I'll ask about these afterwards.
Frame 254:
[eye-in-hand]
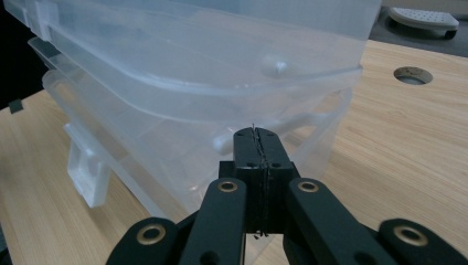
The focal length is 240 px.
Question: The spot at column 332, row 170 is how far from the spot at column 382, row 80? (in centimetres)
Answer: approximately 19.6cm

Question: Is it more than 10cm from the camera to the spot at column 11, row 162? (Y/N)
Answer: Y

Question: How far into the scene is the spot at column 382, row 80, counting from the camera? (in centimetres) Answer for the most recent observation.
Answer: approximately 36.2cm

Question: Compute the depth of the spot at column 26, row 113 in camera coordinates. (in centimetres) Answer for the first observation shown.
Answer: approximately 43.9cm

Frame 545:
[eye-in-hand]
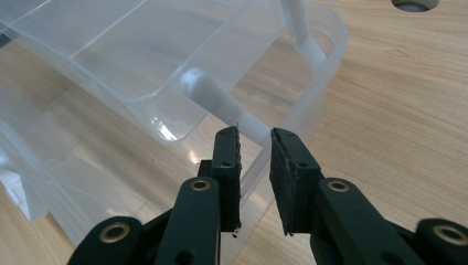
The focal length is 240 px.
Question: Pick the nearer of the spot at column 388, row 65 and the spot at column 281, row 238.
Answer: the spot at column 281, row 238

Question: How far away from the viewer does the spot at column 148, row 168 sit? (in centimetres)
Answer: approximately 23.3cm

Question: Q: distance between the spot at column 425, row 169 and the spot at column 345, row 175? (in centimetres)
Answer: approximately 6.1cm

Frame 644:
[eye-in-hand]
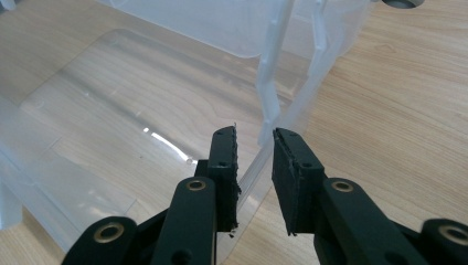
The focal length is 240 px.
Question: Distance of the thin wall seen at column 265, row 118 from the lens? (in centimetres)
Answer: approximately 21.5cm

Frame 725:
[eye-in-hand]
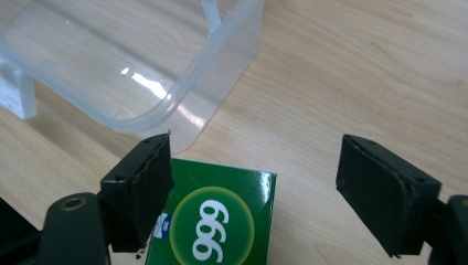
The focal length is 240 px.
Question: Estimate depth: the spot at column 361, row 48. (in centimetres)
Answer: approximately 27.2cm

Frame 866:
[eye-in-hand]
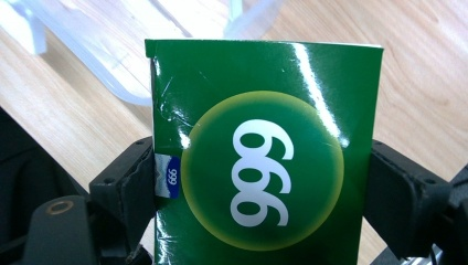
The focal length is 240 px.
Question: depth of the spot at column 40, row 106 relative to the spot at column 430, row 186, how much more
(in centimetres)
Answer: approximately 20.5cm

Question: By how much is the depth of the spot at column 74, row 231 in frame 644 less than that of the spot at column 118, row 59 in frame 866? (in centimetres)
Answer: 6.6cm

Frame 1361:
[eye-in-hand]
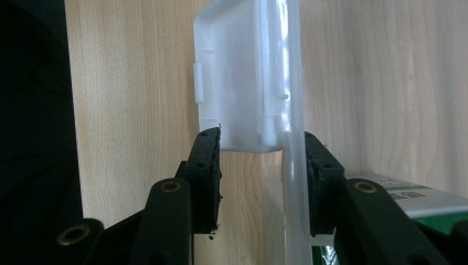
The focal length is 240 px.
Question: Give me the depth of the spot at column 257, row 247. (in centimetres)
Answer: approximately 17.1cm

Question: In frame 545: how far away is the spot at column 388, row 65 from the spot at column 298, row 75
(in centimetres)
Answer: approximately 9.2cm

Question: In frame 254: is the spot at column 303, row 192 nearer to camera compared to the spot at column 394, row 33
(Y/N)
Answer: Y

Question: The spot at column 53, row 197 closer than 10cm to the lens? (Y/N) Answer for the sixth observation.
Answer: N

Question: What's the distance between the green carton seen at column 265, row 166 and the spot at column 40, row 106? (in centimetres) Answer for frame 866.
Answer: approximately 29.7cm

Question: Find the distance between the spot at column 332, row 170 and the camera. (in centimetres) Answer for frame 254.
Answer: approximately 26.4cm

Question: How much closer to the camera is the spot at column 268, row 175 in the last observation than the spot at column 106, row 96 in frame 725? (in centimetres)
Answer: 10.0cm

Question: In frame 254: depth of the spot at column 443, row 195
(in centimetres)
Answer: approximately 22.7cm

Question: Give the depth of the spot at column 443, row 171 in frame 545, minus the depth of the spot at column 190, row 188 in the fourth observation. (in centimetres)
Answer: 2.7cm

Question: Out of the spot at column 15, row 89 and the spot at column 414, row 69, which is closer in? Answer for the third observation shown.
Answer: the spot at column 414, row 69

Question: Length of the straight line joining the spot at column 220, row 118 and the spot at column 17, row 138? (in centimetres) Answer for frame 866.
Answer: approximately 36.5cm

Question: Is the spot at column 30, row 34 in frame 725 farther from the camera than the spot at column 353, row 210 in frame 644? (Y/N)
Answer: Y

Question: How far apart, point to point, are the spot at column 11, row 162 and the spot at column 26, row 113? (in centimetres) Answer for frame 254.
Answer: approximately 13.4cm

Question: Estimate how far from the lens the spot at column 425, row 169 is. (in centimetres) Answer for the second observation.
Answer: approximately 19.0cm

